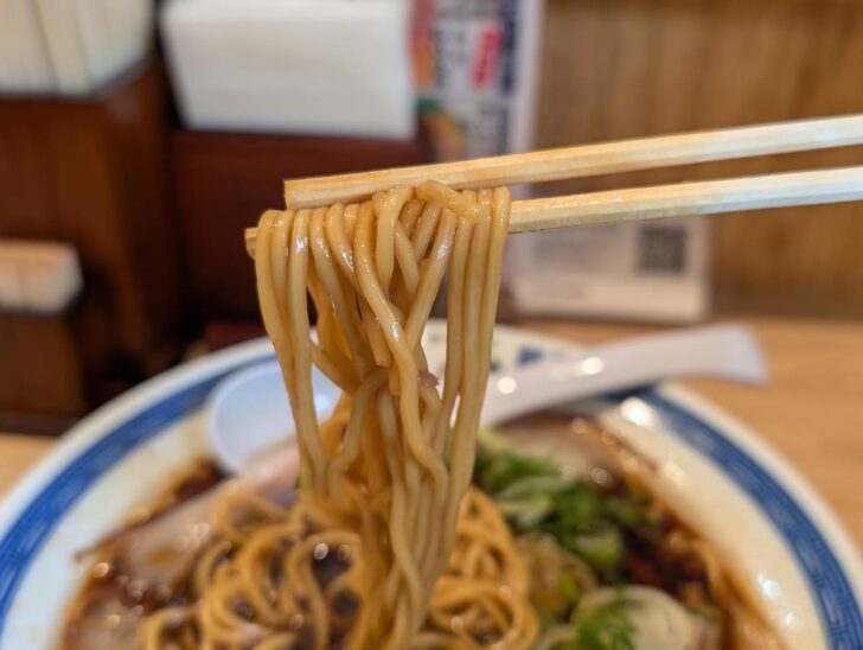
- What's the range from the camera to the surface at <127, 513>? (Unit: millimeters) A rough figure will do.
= 351
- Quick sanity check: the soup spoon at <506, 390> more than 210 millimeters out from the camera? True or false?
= True
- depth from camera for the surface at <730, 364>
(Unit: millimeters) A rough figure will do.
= 383
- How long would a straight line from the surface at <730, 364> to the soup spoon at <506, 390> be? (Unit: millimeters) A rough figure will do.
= 64
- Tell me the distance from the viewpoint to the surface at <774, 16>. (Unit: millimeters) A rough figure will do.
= 410
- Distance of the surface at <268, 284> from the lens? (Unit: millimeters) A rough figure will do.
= 278
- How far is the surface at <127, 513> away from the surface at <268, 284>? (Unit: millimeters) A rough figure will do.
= 103
